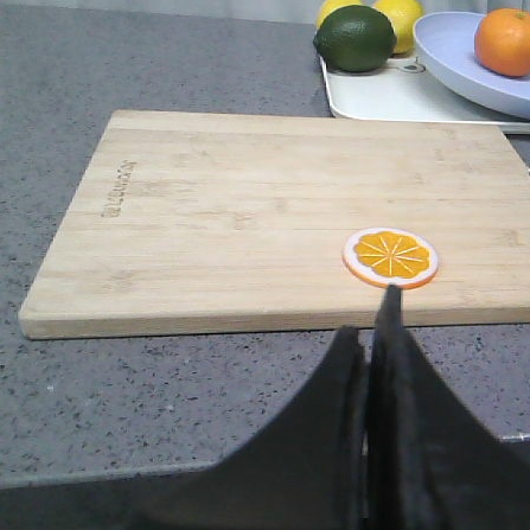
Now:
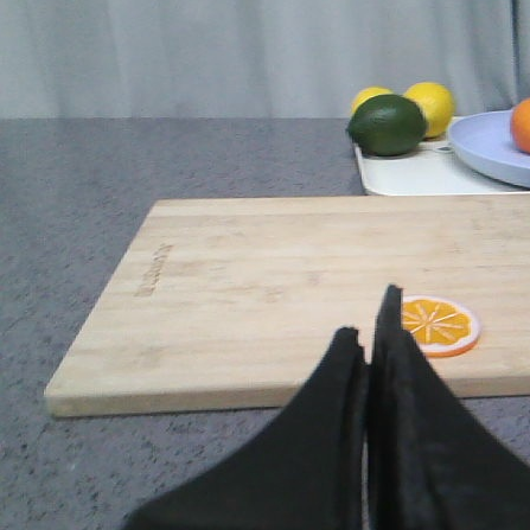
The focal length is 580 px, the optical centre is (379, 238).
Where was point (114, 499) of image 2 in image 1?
[96, 418]
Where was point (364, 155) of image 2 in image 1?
[329, 70]
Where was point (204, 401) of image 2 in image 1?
[177, 324]
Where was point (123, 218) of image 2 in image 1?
[80, 127]
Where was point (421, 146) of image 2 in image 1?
[388, 63]
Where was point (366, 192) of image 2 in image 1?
[332, 113]
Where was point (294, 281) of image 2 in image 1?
[261, 207]
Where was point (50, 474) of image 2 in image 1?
[31, 394]
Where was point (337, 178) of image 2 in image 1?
[301, 93]
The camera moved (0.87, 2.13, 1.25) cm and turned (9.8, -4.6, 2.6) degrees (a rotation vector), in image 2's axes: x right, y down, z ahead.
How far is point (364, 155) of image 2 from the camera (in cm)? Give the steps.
Same point in image 1: (329, 70)
Lens distortion: small
With the camera's turn undone = (329, 70) rotated by (-9.8, 4.6, -2.6) degrees = (372, 175)
Parallax in y = 175 - 155 = 20 px
Pixels from centre = 175 - 238 = -63 px
Depth = (focal length * move down - pixels from centre * move ahead) / parallax = (580 * 2.13 - (-63) * 1.25) / 20 = (1235.4 - (-78.75)) / 20 = 1314.15 / 20 = 65.7 cm
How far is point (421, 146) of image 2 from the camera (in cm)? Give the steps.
Same point in image 1: (388, 63)
Lens distortion: small
With the camera's turn undone = (388, 63) rotated by (-9.8, 4.6, -2.6) degrees = (428, 165)
Parallax in y = 165 - 146 = 19 px
Pixels from centre = 165 - 238 = -73 px
Depth = (focal length * move down - pixels from centre * move ahead) / parallax = (580 * 2.13 - (-73) * 1.25) / 19 = (1235.4 - (-91.25)) / 19 = 1326.65 / 19 = 69.8 cm
